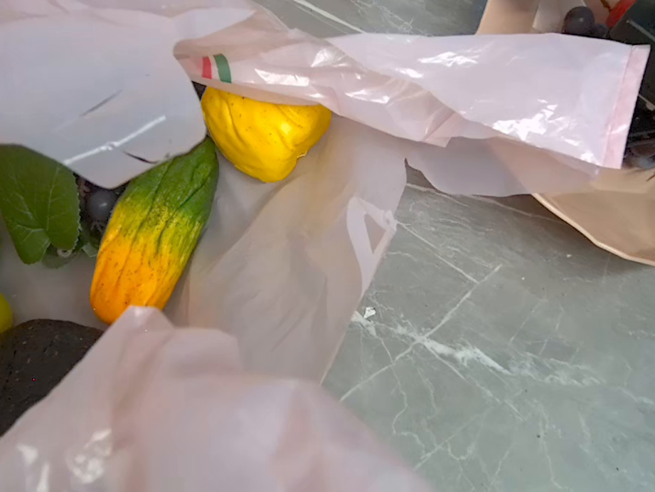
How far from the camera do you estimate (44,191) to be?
257mm

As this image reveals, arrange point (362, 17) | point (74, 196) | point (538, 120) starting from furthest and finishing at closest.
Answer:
point (362, 17)
point (74, 196)
point (538, 120)

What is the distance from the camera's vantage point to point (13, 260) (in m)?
0.299

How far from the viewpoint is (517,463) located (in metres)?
0.262

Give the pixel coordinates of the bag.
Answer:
(32, 38)

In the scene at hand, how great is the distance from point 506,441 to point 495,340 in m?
0.052

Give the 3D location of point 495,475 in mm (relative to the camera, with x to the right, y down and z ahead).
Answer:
(89, 113, 260)

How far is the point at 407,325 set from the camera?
0.290 meters

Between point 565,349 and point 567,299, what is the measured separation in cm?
3.0

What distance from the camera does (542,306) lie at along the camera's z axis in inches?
11.69

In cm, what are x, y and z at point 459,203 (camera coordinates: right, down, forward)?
(9.0, -2.8, 32.5)

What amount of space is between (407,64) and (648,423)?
9.09 inches

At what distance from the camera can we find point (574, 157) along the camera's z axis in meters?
0.203

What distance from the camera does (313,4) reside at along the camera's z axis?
40.2 cm

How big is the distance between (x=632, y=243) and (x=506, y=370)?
107 mm

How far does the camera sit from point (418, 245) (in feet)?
1.020

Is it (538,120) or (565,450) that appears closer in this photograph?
(538,120)

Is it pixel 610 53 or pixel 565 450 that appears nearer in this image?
pixel 610 53
